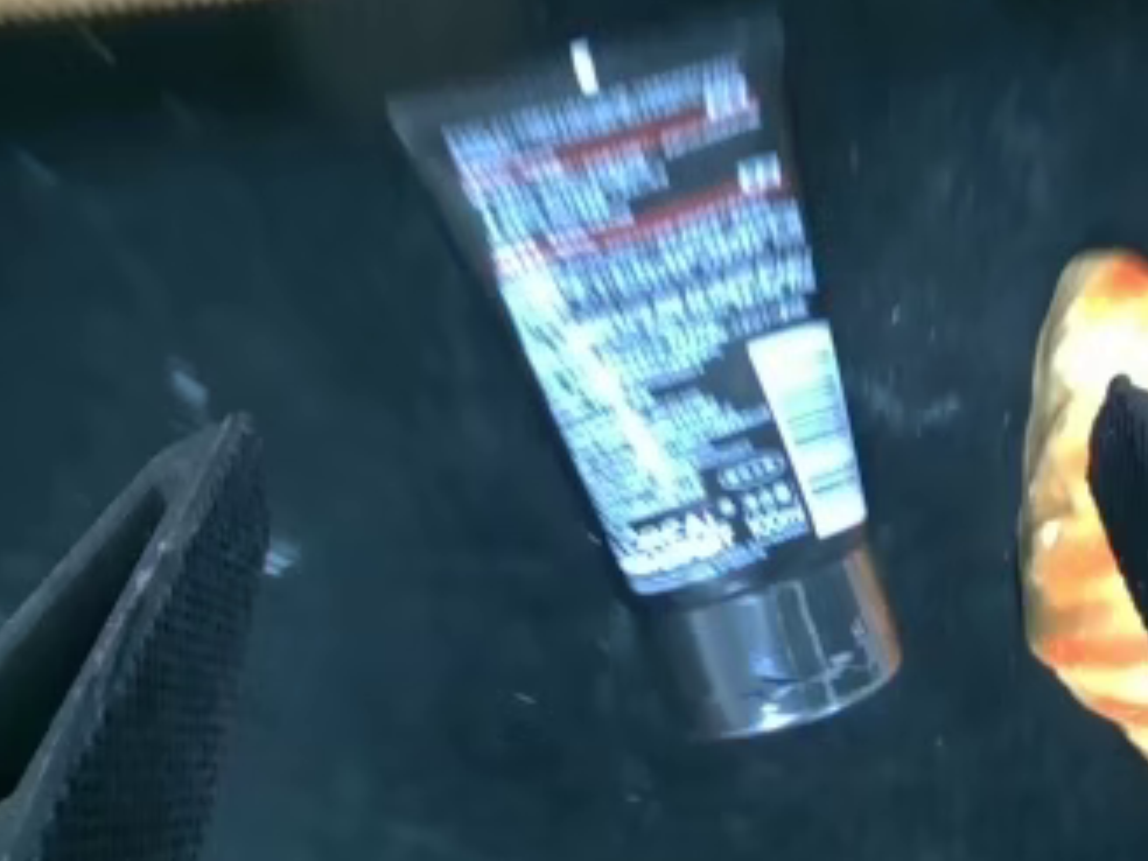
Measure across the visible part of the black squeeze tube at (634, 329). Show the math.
Actual size ~ 13.3 cm
Endpoints: (579, 42), (712, 736)
Size in the image = sqrt((712 - 579)**2 + (736 - 42)**2) = 707 px
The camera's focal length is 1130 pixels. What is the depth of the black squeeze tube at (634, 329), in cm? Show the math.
Depth = focal length * actual size / size in the image = 1130 * 13.3 / 707 = 21.3 cm
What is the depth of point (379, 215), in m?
0.21
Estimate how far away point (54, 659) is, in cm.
8.8
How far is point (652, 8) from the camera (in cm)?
21.8
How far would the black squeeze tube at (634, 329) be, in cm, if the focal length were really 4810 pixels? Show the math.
Depth = focal length * actual size / size in the image = 4810 * 13.3 / 707 = 90.5 cm
